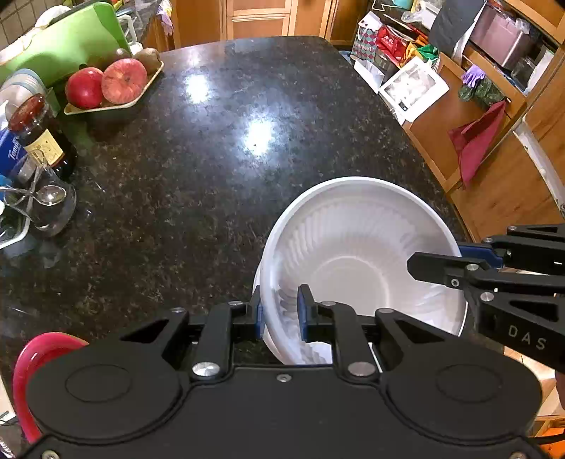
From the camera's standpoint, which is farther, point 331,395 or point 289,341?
point 289,341

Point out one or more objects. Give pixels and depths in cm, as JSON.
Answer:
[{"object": "white bowl", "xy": [357, 254], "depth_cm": 18.4}, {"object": "speckled black counter", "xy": [219, 148], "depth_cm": 32.2}]

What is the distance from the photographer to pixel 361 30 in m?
1.820

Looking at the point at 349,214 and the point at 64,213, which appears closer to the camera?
the point at 349,214

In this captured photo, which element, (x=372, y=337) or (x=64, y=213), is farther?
(x=64, y=213)

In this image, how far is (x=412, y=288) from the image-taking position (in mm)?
169

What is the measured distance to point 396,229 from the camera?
17.1 centimetres

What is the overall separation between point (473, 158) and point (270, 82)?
4.191 ft

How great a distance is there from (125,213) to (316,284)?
0.237 metres

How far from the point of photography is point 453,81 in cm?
107.4

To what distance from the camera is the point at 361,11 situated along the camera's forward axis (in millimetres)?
1821

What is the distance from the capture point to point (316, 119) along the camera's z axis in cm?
36.2

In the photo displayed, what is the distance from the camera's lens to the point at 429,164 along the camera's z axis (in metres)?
1.559

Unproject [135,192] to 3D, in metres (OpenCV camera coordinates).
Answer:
(-0.184, -0.048, 0.284)

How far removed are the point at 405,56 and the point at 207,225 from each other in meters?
1.920

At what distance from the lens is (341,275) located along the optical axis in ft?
0.596

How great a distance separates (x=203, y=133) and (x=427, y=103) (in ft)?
4.550

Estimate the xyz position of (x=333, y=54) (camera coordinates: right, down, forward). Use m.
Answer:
(0.103, -0.377, 0.467)
